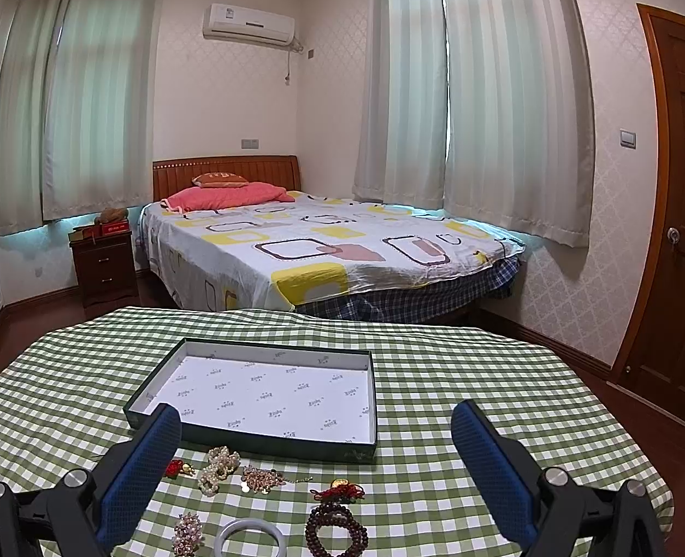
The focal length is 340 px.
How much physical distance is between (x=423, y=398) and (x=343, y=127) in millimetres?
2551

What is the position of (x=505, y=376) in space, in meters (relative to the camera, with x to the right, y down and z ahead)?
(0.298, 0.169, 0.536)

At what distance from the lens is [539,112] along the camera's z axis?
1.334m

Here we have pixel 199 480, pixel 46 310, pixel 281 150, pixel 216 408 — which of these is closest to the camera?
pixel 199 480

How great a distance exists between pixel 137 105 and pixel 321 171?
1.675 meters

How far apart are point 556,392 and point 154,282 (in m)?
2.527

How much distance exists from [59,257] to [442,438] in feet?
9.021

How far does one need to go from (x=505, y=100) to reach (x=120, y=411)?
77.83 inches

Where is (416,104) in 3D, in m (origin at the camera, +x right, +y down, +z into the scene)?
(0.487, -1.116, 1.903)

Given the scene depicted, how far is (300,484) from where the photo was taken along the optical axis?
0.314 metres

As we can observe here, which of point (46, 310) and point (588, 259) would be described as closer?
point (588, 259)

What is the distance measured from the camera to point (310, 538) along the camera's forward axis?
0.797 ft

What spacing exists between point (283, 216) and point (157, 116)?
5.143 ft

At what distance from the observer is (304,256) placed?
37.95 inches

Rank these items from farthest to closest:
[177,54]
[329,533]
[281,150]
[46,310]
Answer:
1. [281,150]
2. [177,54]
3. [46,310]
4. [329,533]

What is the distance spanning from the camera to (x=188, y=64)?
7.177ft

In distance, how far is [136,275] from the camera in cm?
226.3

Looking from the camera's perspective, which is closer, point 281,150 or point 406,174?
point 406,174

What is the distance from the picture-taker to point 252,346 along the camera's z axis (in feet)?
1.773

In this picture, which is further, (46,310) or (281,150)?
(281,150)

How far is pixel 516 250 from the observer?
1.589 m

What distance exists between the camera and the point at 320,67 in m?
2.617

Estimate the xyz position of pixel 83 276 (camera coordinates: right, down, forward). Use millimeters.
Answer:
(-1750, -62, 1781)
